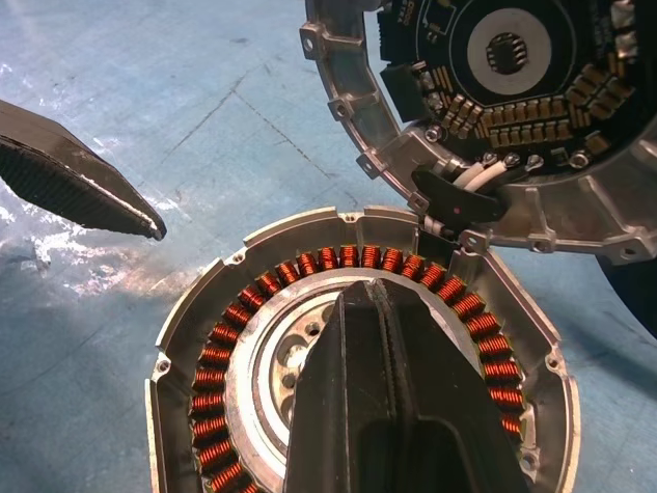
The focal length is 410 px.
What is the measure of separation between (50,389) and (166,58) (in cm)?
20.2

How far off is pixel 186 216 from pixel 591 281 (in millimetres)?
151

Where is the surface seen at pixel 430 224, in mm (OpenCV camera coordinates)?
(28, -6, 112)

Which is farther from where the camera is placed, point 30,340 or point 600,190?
point 30,340

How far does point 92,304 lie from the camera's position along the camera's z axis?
14.9 cm

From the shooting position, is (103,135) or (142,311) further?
(103,135)

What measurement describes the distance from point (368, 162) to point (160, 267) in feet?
0.303

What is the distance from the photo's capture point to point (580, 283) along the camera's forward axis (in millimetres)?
134

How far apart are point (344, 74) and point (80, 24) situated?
0.294 meters

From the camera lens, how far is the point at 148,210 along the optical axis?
3.98 inches

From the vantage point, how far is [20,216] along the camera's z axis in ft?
0.594

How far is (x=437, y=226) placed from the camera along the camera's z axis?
111 mm

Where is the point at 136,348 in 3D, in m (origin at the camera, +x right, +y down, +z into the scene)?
(-0.064, 0.034, 0.136)

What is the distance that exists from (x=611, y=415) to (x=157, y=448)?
116 mm

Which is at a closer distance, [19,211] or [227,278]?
[227,278]

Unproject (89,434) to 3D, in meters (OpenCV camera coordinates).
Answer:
(-0.072, 0.056, 0.121)

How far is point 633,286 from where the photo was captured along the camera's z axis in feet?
0.324

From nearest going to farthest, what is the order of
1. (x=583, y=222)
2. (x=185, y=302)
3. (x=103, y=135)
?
1. (x=583, y=222)
2. (x=185, y=302)
3. (x=103, y=135)

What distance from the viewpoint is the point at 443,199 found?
4.07 inches

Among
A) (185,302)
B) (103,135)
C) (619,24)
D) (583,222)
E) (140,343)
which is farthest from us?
(103,135)

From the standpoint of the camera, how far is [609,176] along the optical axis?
7.5 cm

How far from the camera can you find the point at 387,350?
0.223ft

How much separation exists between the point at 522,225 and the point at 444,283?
0.026 metres
